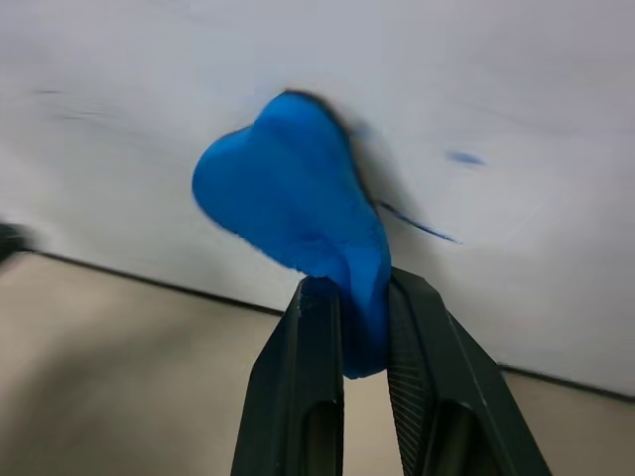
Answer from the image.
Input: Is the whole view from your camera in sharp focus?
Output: No, the background is blurry and parts of the image look soft.
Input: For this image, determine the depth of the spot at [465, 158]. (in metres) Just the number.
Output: 0.089
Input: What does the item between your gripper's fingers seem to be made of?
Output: Soft fabric, like cloth
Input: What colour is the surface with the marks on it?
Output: White or pale grey
